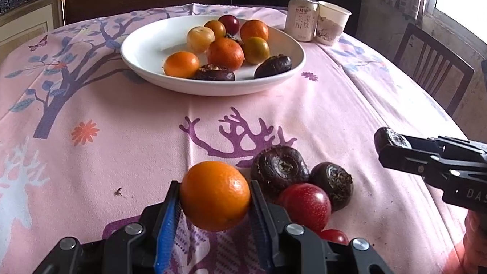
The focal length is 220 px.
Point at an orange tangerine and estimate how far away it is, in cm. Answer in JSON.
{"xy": [215, 195], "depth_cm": 9.7}
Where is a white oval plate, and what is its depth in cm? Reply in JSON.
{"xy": [147, 46], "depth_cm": 31.4}
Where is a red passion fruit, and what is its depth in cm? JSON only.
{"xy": [305, 206], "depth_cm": 12.2}
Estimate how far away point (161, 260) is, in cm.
6.7
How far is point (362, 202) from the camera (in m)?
0.157
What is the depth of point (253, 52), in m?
0.278
